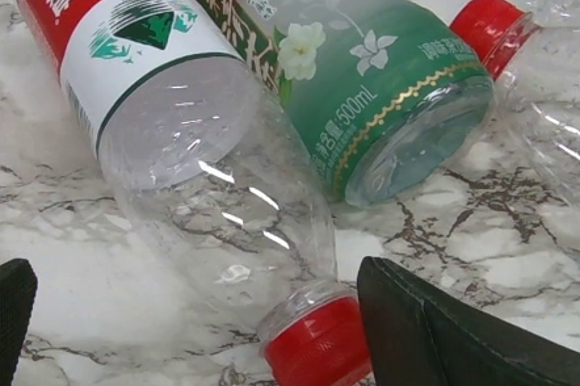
### Quick one: lateral offset from the jaws to the green bottle located at (377, 78)?
right by 5.4 centimeters

### How far must the jaws travel forward to reach the level of the green bottle located at (377, 78)?
5.4 centimeters

